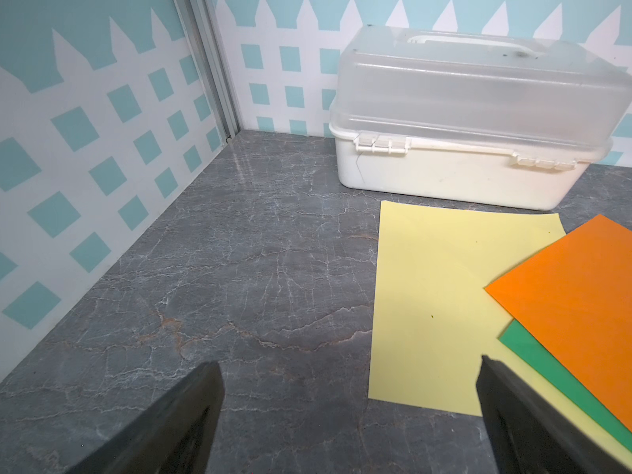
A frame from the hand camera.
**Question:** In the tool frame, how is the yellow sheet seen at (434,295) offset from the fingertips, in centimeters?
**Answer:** 7.5 to the right, 5.9 down, 11.4 forward

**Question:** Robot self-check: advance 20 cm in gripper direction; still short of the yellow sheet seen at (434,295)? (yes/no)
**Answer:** no

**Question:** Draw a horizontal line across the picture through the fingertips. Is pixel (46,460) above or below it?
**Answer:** below

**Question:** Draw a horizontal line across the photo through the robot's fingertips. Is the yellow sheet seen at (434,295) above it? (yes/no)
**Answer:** yes

